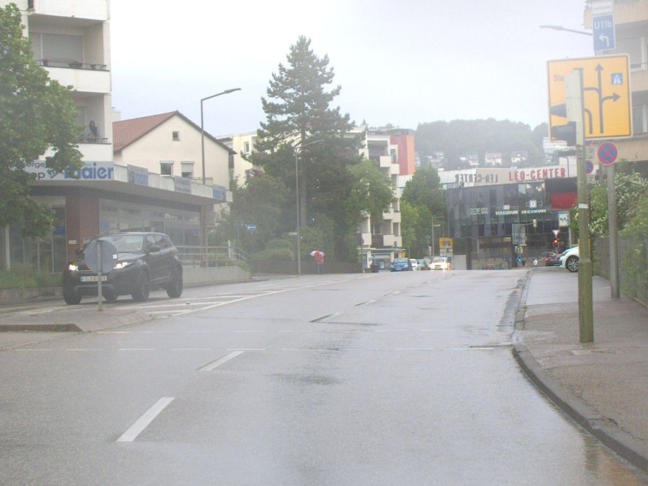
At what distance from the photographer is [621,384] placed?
14.6 meters

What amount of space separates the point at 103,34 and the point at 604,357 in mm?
49473

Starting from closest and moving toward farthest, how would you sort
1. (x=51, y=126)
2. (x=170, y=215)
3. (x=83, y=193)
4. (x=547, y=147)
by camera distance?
(x=547, y=147)
(x=51, y=126)
(x=83, y=193)
(x=170, y=215)

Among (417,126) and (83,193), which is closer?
(417,126)

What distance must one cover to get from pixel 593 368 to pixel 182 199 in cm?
5457

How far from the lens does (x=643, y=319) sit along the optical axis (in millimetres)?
23841

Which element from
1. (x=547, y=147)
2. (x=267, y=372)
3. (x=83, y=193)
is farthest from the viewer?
(x=83, y=193)

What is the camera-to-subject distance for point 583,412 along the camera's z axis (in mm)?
12816

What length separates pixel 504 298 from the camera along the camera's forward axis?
98.5 feet

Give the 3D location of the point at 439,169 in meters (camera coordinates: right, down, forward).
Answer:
(2.10, -1.33, 30.27)

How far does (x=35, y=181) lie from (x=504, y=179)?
21.2 m

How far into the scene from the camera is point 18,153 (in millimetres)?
45930

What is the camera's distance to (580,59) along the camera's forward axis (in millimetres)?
30037

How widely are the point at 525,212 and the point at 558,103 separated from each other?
203cm

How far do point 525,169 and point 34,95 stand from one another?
19663 millimetres

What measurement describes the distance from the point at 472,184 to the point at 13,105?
17.7 m

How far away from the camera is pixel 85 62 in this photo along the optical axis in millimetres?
64179

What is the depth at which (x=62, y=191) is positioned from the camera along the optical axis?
5581 cm

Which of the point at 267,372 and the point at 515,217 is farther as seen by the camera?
the point at 515,217

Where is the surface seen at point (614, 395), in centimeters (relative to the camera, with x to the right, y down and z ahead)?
(238, 124, 1363)

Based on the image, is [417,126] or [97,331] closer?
[97,331]

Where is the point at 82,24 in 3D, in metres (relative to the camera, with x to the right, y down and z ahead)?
(-9.28, -8.37, 63.66)

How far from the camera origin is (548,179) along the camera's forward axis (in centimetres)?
3010
